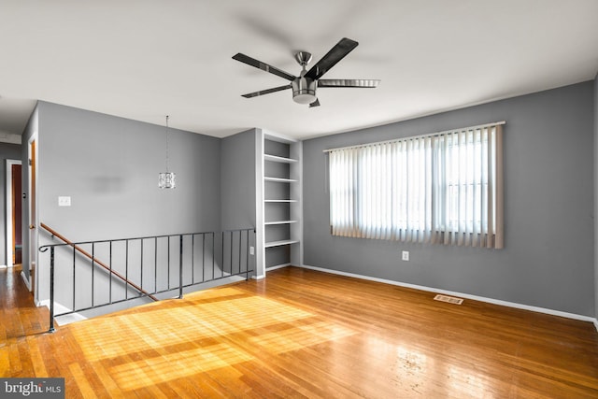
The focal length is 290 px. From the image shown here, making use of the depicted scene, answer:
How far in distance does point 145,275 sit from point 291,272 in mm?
2354

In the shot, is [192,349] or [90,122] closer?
[192,349]

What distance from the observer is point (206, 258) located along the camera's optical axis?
514 cm

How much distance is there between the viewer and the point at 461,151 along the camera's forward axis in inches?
144

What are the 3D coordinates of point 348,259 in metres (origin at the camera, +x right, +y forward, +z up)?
(0.84, 4.88, -1.02)

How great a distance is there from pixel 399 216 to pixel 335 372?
2691mm

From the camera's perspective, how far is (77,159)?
3721 millimetres

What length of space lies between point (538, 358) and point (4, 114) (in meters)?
6.58

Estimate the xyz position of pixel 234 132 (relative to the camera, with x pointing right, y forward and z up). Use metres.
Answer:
(-1.12, 5.01, 1.18)

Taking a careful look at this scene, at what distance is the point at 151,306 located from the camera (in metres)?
3.38

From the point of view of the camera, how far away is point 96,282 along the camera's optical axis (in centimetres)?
390

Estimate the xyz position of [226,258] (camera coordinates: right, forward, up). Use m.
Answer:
(-1.34, 5.29, -1.09)

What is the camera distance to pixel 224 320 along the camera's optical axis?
2.99 m

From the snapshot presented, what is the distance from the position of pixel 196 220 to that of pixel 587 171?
5.29 metres

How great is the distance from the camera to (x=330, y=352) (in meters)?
2.35

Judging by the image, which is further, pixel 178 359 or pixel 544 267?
pixel 544 267

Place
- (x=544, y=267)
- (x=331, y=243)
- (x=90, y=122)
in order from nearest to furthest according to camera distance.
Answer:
1. (x=544, y=267)
2. (x=90, y=122)
3. (x=331, y=243)

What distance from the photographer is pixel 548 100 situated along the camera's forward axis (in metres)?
3.15

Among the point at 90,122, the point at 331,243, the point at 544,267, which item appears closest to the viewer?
the point at 544,267

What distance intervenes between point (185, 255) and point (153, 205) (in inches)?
40.2

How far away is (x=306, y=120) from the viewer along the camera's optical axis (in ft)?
13.9

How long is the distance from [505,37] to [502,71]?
0.67 metres

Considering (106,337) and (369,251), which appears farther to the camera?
(369,251)
